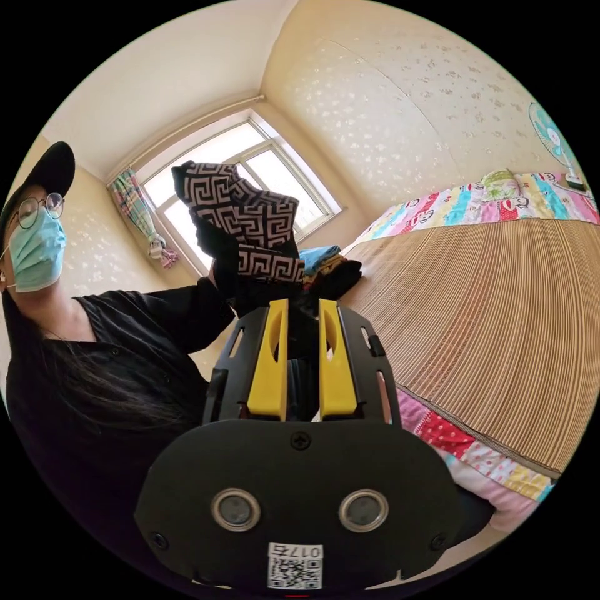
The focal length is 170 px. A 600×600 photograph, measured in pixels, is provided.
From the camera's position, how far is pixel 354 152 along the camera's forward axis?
5.046ft

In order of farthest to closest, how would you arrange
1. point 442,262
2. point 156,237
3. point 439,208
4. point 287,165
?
point 287,165, point 156,237, point 439,208, point 442,262

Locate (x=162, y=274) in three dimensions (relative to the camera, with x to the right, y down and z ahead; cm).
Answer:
(-161.5, -36.2, 164.3)

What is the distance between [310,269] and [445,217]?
3.141ft

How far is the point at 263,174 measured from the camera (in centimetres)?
200.7

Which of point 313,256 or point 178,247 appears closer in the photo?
point 313,256

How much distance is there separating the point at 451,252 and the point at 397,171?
1.46 meters

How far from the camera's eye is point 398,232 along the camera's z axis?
112.4cm

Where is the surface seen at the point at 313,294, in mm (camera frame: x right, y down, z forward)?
(70, -62, 970)

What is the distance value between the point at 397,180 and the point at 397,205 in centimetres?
30.5

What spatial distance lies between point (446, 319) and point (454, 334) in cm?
6.6

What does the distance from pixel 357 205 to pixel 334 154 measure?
768 millimetres

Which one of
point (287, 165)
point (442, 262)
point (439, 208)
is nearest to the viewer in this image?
point (442, 262)

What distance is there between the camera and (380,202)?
185.6cm

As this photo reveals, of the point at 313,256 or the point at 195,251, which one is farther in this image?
the point at 195,251

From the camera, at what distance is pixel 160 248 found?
59.64 inches

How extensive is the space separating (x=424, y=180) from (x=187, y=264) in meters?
2.69

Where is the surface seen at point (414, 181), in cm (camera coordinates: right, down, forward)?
(116.2, -126.5, 130.0)

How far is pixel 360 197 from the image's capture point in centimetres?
204.8

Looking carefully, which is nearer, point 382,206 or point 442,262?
point 442,262

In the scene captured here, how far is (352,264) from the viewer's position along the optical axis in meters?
0.99

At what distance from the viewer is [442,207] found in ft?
3.03

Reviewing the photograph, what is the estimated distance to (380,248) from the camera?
1112mm
